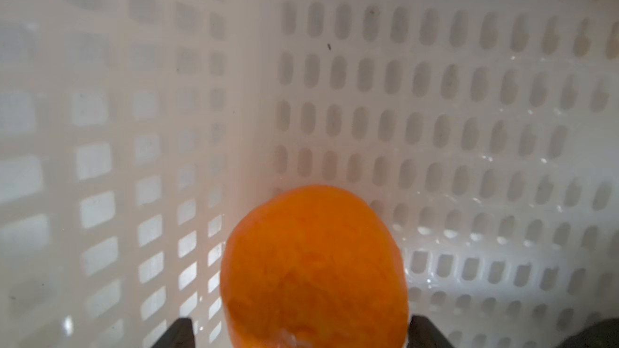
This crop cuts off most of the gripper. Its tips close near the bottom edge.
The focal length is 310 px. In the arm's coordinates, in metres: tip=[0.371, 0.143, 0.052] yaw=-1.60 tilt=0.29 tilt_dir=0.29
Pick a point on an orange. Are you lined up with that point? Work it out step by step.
Orange: pixel (312, 272)
Going straight down, the gripper lands at: (297, 335)
Gap right in the picture ≈ 0.005 m
Gap up in the picture ≈ 0.025 m
Picture right, in the arm's axes = (cos(yaw), sin(yaw)) = (cos(-1.60), sin(-1.60)) = (-0.029, -1.000)
Picture up, in the arm's axes = (-sin(yaw), cos(yaw)) = (1.000, -0.029)
Move = gap right × picture right + gap up × picture up = 0.005 × (-0.029, -1.000) + 0.025 × (1.000, -0.029) = (0.025, -0.006) m
New position = tip + move = (0.371, 0.143) + (0.025, -0.006) = (0.396, 0.137) m
Distance to move = √(0.025² + (-0.006)²) = 0.026 m
Lined up (within 0.02 m)? 0.026 ≥ 0.02, so no
